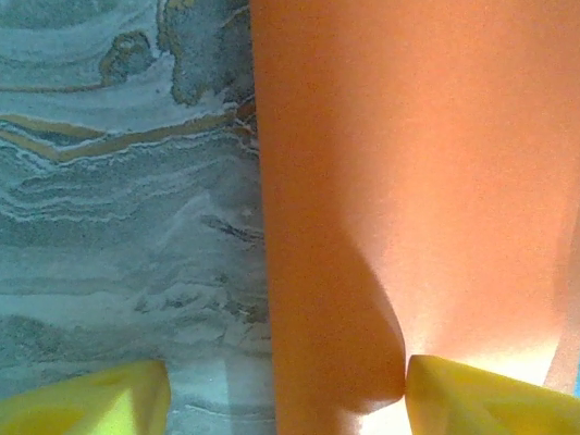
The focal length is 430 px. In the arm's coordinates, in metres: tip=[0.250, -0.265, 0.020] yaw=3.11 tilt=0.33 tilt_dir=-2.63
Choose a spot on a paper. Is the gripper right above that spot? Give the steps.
Paper: pixel (426, 154)
Spot straight below the gripper: (278, 371)
Error right in the picture ≈ 0.030 m
Error up in the picture ≈ 0.048 m
Picture right, in the arm's axes = (cos(yaw), sin(yaw)) = (cos(3.11), sin(3.11)) = (-1.000, 0.032)
Picture up, in the arm's axes = (-sin(yaw), cos(yaw)) = (-0.032, -1.000)
Move = error right × picture right + error up × picture up = 0.030 × (-1.000, 0.032) + 0.048 × (-0.032, -1.000) = (-0.032, -0.047) m
Target = tip + move = (0.250, -0.265) + (-0.032, -0.047) = (0.218, -0.312) m
Distance to move = √((-0.032)² + (-0.047)²) = 0.057 m
Lined up (within 0.02 m)? 0.057 ≥ 0.02, so no
